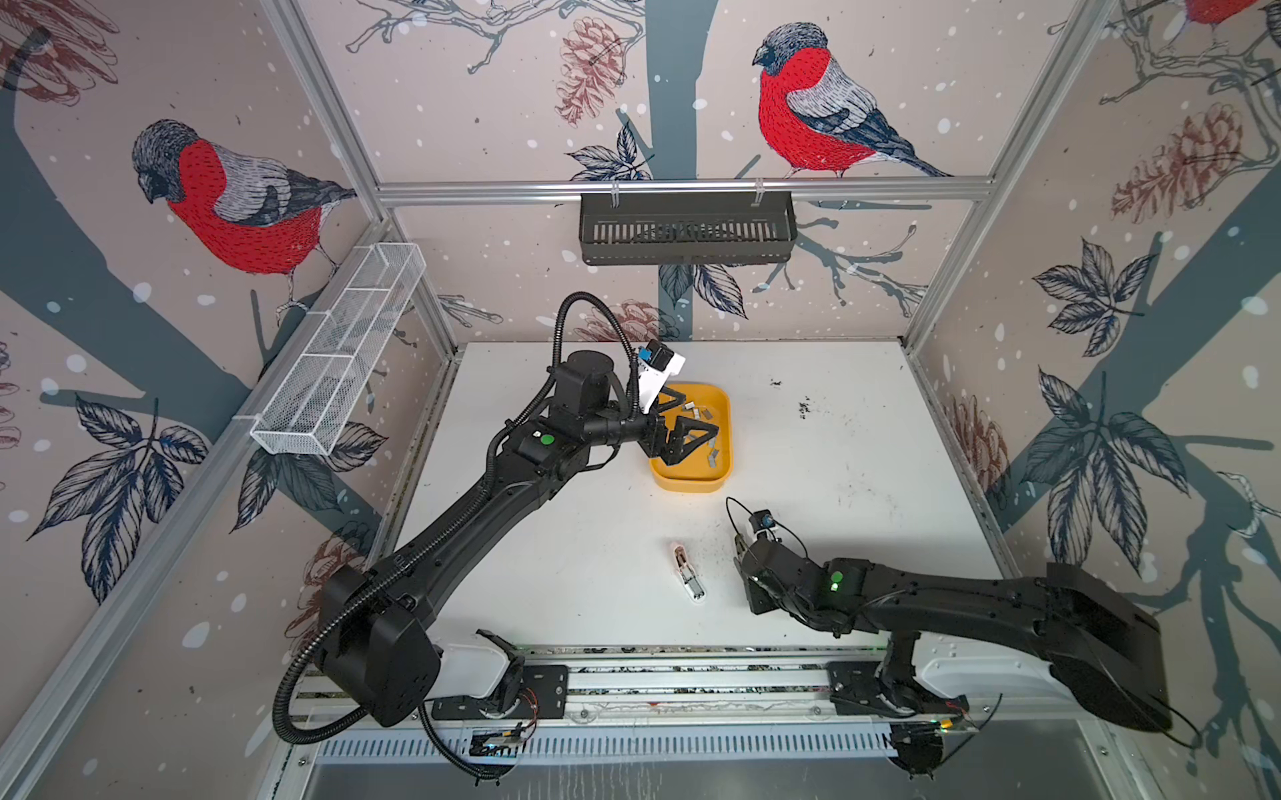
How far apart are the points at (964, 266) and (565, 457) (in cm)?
99.4
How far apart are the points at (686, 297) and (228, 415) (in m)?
0.87
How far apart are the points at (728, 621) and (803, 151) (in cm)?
86.2
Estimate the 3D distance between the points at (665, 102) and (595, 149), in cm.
15.4
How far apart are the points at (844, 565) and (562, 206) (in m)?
0.83
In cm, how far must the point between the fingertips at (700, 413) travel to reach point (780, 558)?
22.5
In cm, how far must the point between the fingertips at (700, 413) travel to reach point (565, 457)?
23.8
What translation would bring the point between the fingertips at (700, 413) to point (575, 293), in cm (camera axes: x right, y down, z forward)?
-16.2, -15.2, -13.7
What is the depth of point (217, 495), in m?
0.58
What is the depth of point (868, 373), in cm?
117.2
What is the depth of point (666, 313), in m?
1.22
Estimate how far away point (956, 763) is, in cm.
69.7
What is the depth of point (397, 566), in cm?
43.2
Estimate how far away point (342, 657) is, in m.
0.43
